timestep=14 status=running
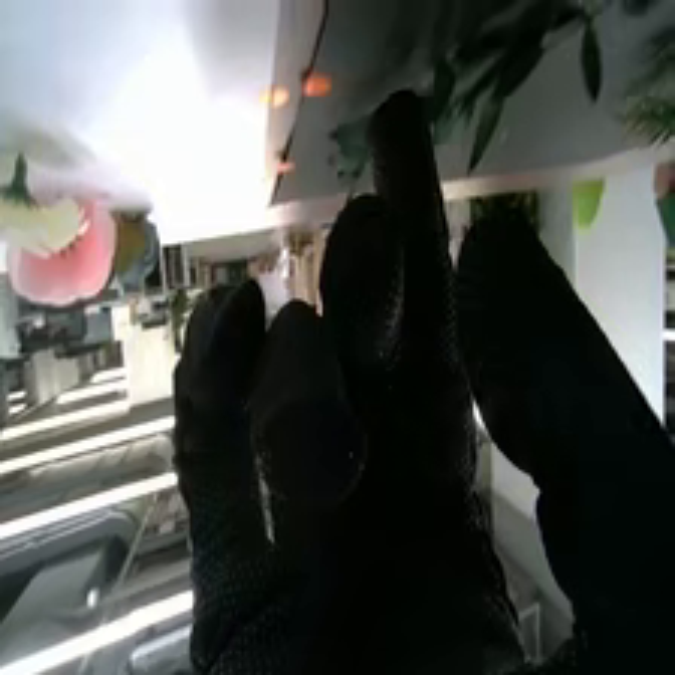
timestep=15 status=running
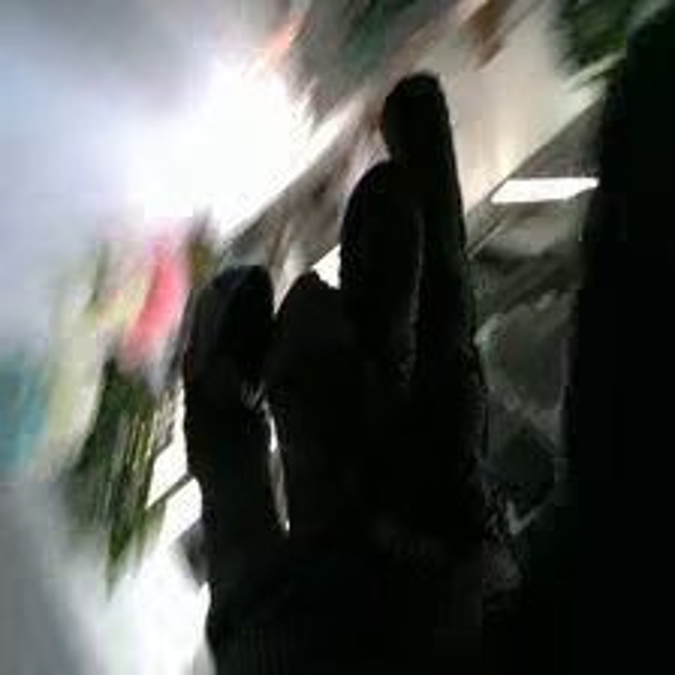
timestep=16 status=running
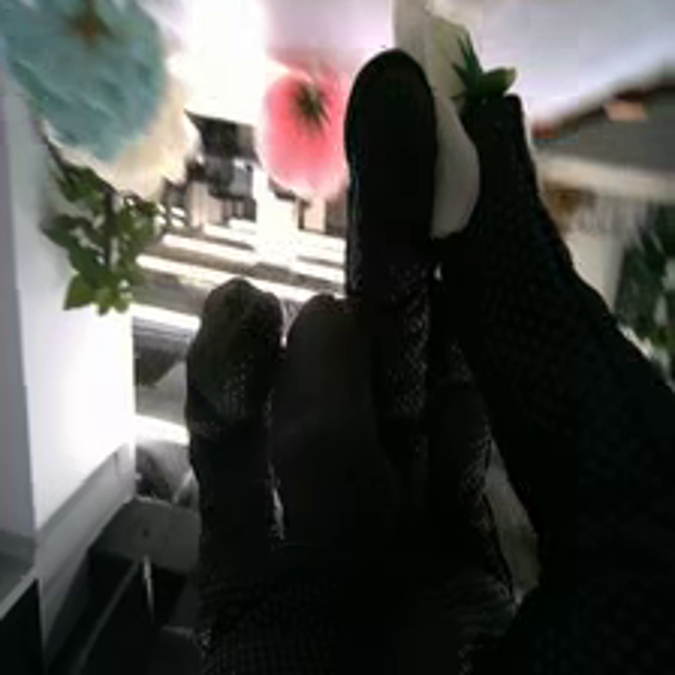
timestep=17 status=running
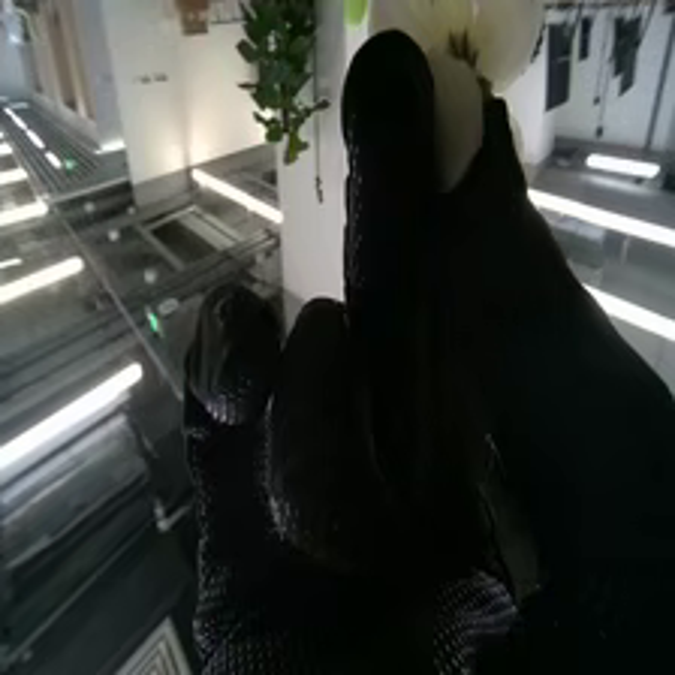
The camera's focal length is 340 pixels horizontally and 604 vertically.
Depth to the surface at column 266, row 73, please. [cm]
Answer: In camera coordinates, the surface at column 266, row 73 has a depth of 277.6 cm.
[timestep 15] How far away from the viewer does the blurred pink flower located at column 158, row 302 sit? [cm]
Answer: By my estimate, the blurred pink flower located at column 158, row 302 is 24.1 cm from the camera.
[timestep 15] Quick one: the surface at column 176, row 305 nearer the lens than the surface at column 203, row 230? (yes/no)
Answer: yes
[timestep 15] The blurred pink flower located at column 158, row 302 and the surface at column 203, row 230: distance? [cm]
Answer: Between the blurred pink flower located at column 158, row 302 and the surface at column 203, row 230, the distance is 6.2 cm.
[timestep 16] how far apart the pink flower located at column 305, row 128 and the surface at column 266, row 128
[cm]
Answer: Measured in 3D, the distance from the pink flower located at column 305, row 128 to the surface at column 266, row 128 is 1.8 cm.
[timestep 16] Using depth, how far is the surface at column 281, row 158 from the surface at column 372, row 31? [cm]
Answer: The estimated distance from the surface at column 372, row 31 to the surface at column 281, row 158 is 5.3 cm.
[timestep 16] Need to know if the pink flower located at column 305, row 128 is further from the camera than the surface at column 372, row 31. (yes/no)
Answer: yes
